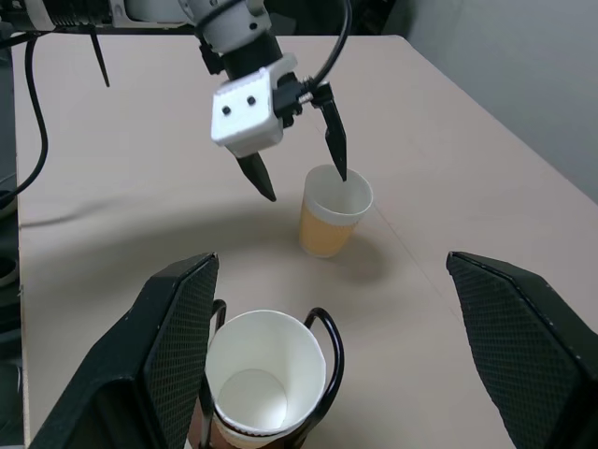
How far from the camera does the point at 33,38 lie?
297 mm

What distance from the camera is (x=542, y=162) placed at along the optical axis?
0.682 metres

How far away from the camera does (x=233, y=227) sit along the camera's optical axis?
42.2 cm

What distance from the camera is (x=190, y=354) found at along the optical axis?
78 mm

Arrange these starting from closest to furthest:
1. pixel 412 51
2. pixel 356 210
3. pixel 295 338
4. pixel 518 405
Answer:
pixel 518 405
pixel 295 338
pixel 356 210
pixel 412 51

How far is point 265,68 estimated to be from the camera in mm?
256

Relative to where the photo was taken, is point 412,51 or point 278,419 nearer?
point 278,419

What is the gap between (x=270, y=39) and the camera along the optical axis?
272 mm

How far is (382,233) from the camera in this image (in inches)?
18.29

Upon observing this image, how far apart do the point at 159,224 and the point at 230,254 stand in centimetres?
8.7

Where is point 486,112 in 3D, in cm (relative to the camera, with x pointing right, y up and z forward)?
(40.7, 23.7, 77.5)

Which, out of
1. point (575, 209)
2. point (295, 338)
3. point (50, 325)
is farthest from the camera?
point (575, 209)

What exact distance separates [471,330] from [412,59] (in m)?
0.907

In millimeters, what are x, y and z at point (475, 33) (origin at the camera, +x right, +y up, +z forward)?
(444, 469, 896)

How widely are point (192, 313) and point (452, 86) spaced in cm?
89.2

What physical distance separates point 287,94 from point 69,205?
0.297 meters

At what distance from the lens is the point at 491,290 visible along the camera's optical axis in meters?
0.081

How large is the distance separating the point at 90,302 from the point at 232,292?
130 mm

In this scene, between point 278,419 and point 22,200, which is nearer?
point 278,419

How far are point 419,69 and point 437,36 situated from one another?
0.748ft

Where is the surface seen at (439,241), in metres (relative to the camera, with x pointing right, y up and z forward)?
(0.188, -0.022, 0.477)

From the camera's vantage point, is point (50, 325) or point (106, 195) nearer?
point (50, 325)

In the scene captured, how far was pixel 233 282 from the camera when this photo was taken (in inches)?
14.87
